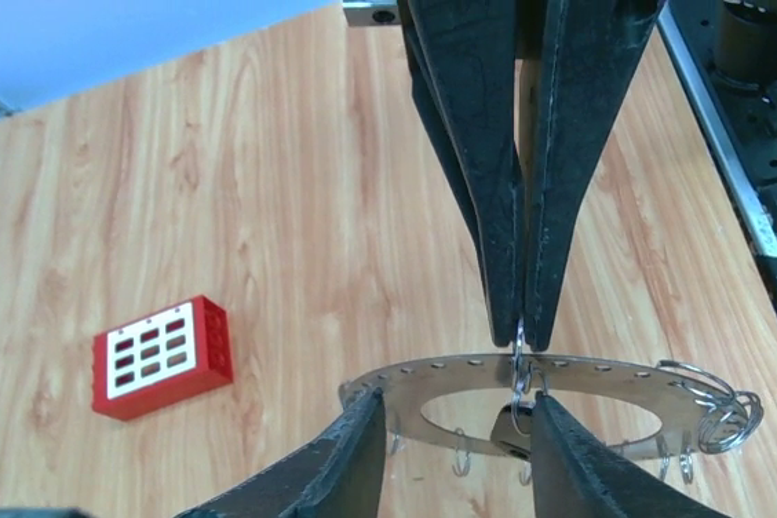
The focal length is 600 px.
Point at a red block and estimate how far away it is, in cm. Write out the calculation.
Location: (159, 357)
Edges: (92, 384), (228, 334)
Span in pixels = sqrt((228 - 92)^2 + (384 - 334)^2) = 145 px
True span ≈ 10.3 cm
Depth = focal length * true span / span in pixels = 600 * 10.3 / 145 = 42.6 cm
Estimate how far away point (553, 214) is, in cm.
12.5
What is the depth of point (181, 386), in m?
0.432
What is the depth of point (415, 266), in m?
0.446
